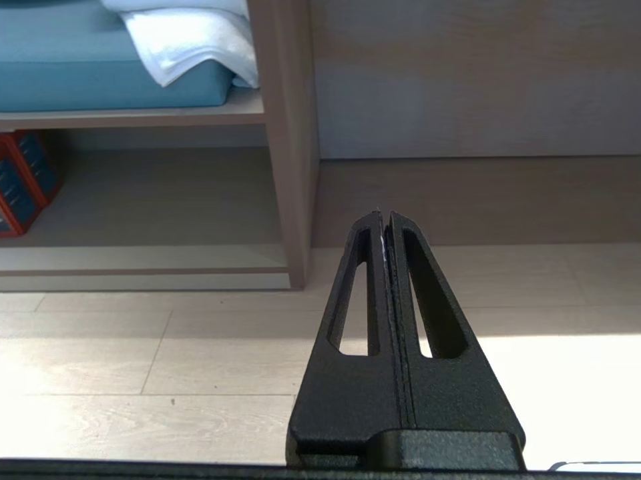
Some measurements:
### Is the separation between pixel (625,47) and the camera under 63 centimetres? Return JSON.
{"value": false}

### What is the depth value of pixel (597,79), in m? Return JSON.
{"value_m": 1.128}

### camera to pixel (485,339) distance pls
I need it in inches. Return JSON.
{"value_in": 33.5}

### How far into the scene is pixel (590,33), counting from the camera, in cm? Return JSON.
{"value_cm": 105.7}

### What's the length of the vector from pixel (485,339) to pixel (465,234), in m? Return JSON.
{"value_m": 0.311}

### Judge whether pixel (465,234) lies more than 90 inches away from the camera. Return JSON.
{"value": false}

